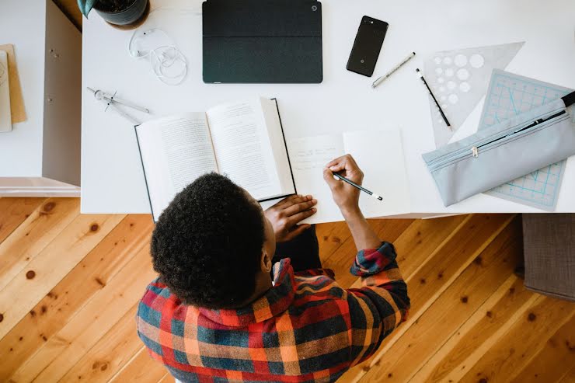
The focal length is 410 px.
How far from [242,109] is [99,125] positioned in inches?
14.0

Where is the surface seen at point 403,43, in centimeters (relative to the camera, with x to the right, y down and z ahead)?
(28, -36, 100)

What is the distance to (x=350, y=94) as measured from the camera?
99cm

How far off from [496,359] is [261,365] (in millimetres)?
1185

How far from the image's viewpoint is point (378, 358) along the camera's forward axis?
1.52m

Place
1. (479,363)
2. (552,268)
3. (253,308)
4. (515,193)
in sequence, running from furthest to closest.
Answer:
(479,363) → (552,268) → (515,193) → (253,308)

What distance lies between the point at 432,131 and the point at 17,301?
1600 mm

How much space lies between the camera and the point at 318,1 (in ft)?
3.30

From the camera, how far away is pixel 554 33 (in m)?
0.98

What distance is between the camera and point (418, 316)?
153 centimetres

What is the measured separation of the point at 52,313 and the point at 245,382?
1.15 metres

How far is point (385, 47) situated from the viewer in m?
1.00

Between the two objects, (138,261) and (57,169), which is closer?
(57,169)

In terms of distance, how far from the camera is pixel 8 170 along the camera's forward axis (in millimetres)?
995

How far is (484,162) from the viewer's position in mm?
930

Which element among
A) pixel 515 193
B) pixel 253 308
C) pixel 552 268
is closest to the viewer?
pixel 253 308

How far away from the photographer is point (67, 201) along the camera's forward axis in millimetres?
1585

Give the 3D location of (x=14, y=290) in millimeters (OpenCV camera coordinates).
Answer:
(-1046, 378, 1564)

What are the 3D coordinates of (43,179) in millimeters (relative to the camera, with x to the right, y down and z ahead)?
(-651, -31, 1088)

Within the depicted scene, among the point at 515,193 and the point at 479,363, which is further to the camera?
the point at 479,363

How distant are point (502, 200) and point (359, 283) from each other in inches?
28.4

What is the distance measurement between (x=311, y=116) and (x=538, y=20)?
0.59 m

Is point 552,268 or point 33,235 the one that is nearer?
point 552,268
